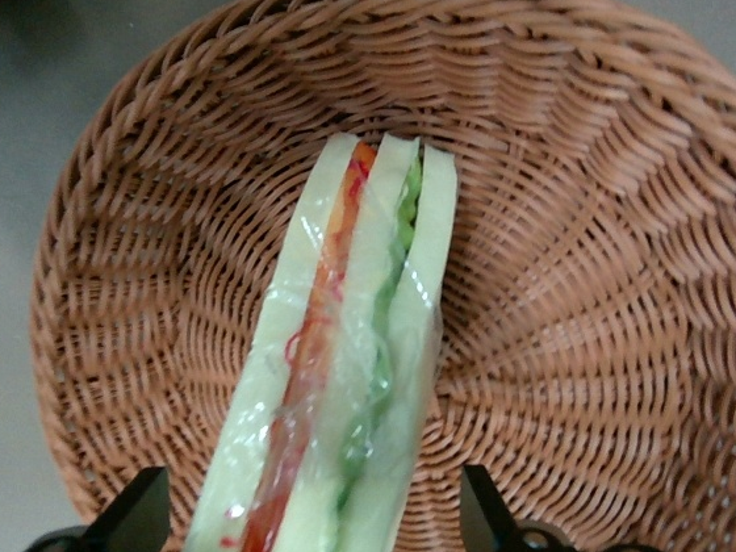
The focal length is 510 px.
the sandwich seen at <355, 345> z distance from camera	15.1 centimeters
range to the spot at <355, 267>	15.4 centimeters
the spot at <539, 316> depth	19.4 centimeters
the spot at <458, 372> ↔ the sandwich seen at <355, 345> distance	7.5 centimeters
